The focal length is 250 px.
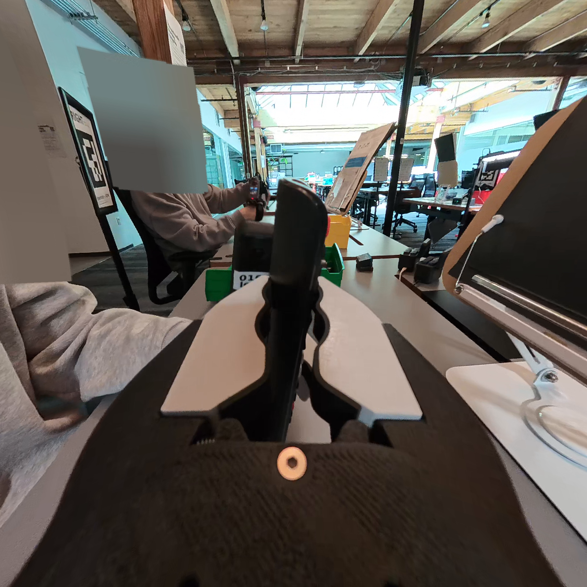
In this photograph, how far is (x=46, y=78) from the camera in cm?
289.7

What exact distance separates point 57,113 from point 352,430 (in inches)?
186.99

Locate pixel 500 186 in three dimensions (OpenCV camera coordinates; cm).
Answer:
(25.5, -13.1, 30.3)

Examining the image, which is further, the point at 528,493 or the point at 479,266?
the point at 479,266

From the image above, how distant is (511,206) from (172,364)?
0.37 m

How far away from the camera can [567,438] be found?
0.25m

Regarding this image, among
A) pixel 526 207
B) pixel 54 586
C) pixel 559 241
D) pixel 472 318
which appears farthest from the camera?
pixel 472 318

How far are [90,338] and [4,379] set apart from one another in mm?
105

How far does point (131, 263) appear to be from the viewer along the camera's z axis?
3.43 meters

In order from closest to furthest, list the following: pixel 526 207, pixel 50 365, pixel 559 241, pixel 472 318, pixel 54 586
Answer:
1. pixel 54 586
2. pixel 559 241
3. pixel 526 207
4. pixel 50 365
5. pixel 472 318

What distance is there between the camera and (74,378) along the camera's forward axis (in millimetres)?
364

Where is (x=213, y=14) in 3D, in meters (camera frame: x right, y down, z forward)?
(-1.307, -4.550, 4.012)

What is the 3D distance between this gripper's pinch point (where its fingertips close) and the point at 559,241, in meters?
0.25

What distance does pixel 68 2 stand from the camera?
2.89m

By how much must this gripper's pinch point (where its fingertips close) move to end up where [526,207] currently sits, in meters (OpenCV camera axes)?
(0.247, -0.084, 0.114)

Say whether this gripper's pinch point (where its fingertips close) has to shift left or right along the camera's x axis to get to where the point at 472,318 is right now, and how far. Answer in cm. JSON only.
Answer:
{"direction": "right", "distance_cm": 35.8}

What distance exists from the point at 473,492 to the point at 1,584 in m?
0.33

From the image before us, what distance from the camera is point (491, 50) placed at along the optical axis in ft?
16.20

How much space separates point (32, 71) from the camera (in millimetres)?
2859

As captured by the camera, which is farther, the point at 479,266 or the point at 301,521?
the point at 479,266

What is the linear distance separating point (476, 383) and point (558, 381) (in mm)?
109

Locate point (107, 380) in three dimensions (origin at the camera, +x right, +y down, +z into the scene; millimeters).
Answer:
(-254, 118, 337)

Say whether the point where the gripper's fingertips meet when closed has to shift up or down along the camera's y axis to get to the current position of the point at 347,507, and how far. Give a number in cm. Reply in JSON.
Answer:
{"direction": "down", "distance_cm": 4.6}

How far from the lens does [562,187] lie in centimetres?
23.5

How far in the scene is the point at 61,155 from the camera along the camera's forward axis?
3.21 metres

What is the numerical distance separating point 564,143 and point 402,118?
1.48m

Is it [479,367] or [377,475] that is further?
[479,367]
